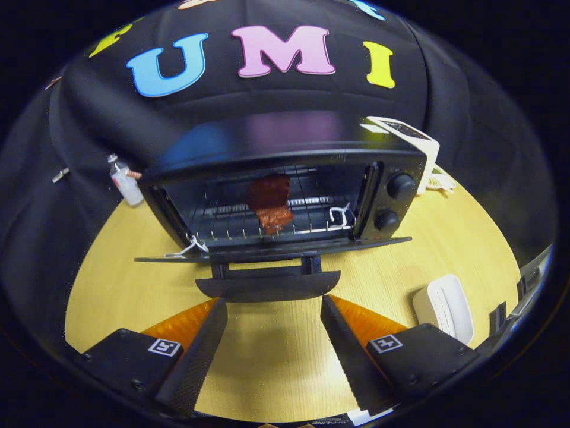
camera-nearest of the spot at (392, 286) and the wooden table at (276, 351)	The wooden table at (276, 351)
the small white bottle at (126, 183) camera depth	41.8 cm
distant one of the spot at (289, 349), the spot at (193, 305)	The spot at (193, 305)
